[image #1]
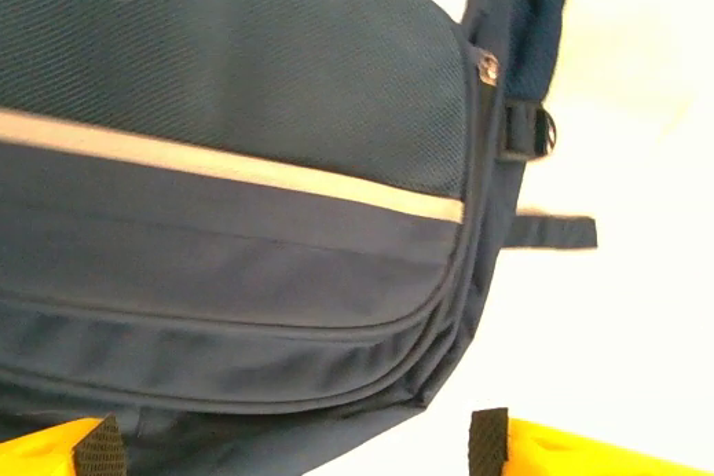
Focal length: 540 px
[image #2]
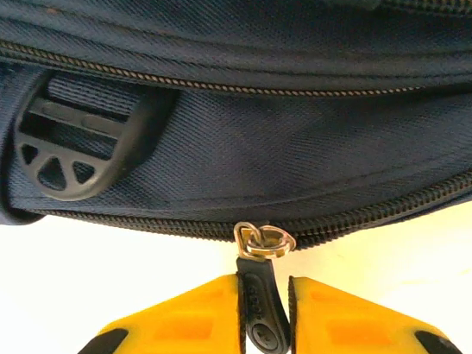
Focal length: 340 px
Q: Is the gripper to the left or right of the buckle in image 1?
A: left
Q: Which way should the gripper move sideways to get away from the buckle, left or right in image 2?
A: right
